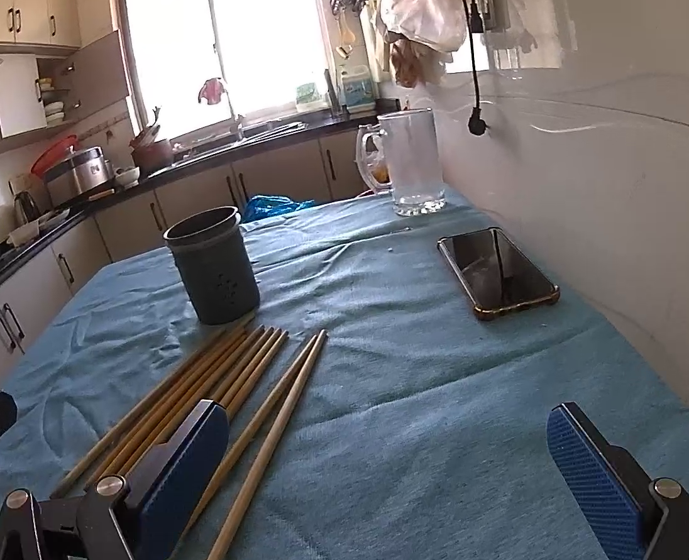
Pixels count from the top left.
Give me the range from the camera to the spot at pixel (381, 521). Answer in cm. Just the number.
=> 16.8
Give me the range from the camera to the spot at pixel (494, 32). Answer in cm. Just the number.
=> 53.3
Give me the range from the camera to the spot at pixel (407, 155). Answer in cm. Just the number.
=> 52.2
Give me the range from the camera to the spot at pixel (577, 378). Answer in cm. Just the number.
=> 21.6
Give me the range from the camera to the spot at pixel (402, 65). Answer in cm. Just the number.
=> 100.5
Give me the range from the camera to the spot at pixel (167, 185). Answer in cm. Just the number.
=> 148.4
